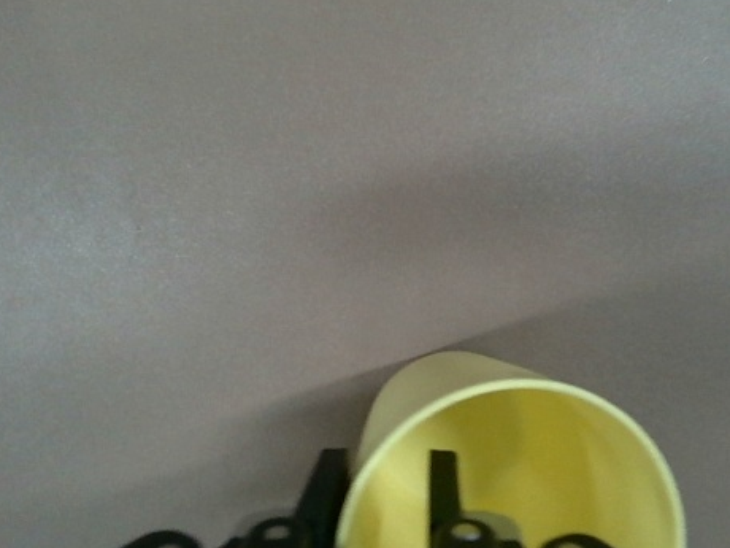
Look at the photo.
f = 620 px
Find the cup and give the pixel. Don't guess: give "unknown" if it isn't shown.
548,447

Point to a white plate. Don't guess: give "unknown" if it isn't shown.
unknown

